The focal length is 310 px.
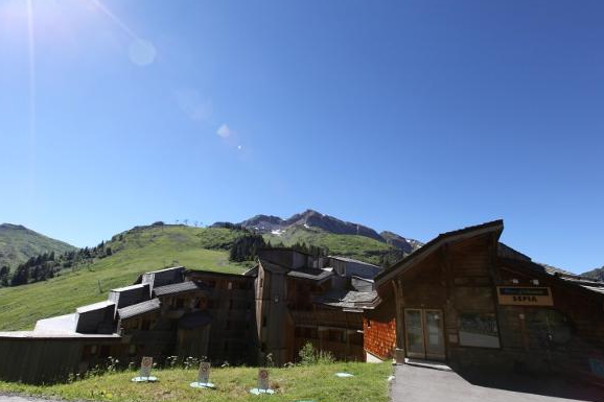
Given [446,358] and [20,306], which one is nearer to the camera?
[446,358]

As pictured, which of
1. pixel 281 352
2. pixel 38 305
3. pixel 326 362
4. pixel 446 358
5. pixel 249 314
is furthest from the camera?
pixel 38 305

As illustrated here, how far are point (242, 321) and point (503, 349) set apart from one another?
3381cm

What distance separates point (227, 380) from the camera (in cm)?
1374

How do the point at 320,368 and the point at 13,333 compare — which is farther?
the point at 13,333

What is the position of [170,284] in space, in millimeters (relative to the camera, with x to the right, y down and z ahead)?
(-16952, 10946, 39960)

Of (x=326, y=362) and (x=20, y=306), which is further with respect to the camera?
(x=20, y=306)

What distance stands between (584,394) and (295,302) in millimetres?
30085

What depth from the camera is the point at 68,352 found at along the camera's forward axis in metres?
25.9

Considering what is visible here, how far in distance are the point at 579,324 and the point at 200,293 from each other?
3568 centimetres

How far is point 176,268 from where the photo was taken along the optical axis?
41.3m

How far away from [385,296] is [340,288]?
23030 millimetres

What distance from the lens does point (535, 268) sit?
583 inches

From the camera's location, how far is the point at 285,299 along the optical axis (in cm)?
3877

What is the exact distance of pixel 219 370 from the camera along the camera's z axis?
1870 centimetres

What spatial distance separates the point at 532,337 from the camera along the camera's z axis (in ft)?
47.2

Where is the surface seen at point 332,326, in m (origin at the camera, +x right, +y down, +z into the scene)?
(3.00, 12.50, 30.89)

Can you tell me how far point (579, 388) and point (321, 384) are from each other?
10.2 metres

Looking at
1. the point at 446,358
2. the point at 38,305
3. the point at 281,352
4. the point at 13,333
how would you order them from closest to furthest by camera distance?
the point at 446,358 → the point at 13,333 → the point at 281,352 → the point at 38,305

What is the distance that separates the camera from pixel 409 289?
16988 mm

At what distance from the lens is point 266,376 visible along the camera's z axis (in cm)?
1104

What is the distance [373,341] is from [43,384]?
24443mm

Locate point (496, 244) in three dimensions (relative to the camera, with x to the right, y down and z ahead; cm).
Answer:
(961, 223, 1567)
